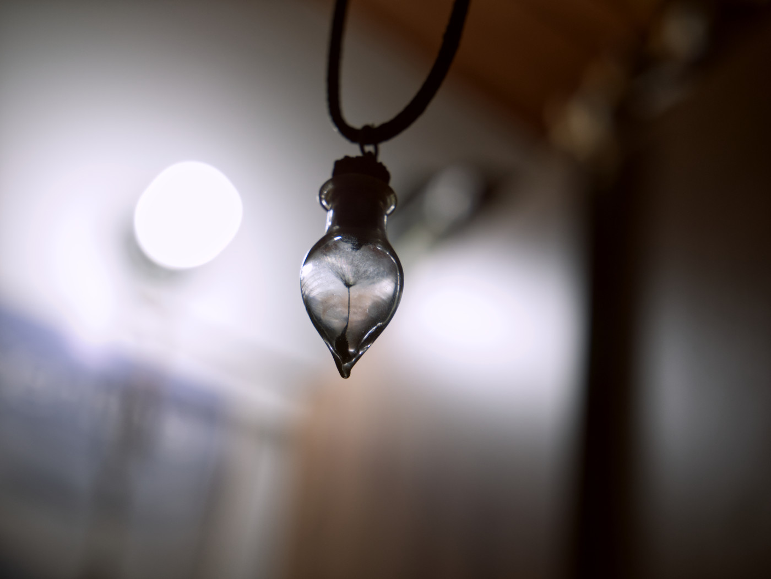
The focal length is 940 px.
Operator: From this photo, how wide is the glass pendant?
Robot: Approx. 1.4cm.
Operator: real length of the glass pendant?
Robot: Approx. 3.4cm.
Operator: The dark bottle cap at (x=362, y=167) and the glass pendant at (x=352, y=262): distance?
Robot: Approx. 2.1cm.
